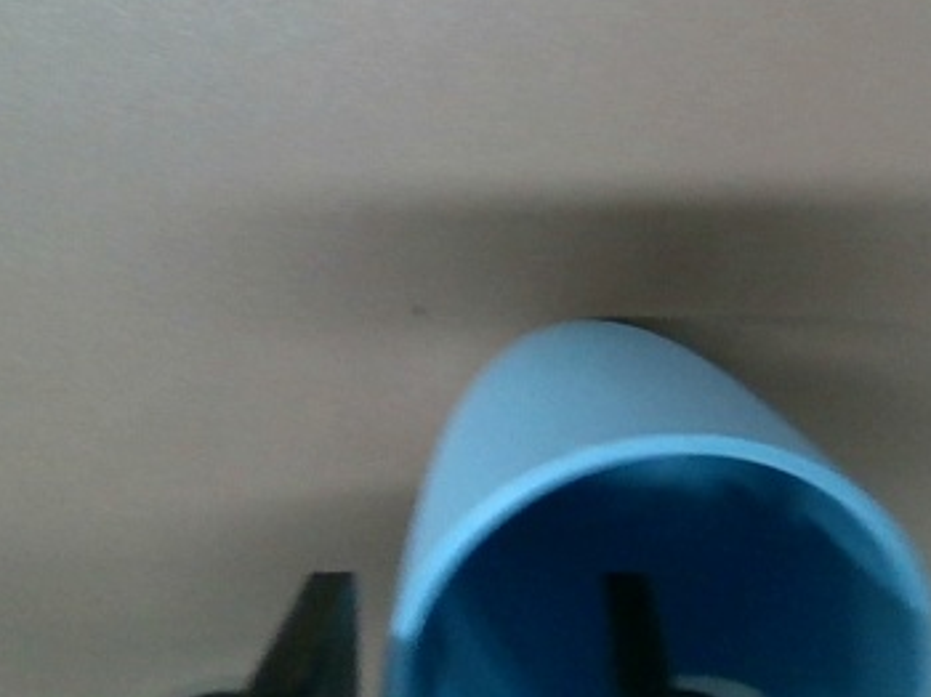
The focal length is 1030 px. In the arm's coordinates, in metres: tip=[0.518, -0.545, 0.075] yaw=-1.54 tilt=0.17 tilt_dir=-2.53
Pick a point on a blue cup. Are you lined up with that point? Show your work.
Blue cup: at (599, 456)
Spot straight below the gripper: (464, 444)
Gap right in the picture ~ 0.017 m
Gap up in the picture ~ 0.039 m
Picture right, in the arm's axes = (cos(yaw), sin(yaw)) = (cos(-1.54), sin(-1.54)) = (0.031, -1.000)
Picture up, in the arm's axes = (-sin(yaw), cos(yaw)) = (1.000, 0.031)
Move = gap right * picture right + gap up * picture up = 0.017 * (0.031, -1.000) + 0.039 * (1.000, 0.031) = (0.040, -0.016) m
Target = tip + move = (0.518, -0.545) + (0.040, -0.016) = (0.558, -0.561) m
Length of the move = sqrt(0.040**2 + (-0.016)**2) = 0.043 m
Lined up (within 0.02 m)? 0.043 >= 0.02, so no
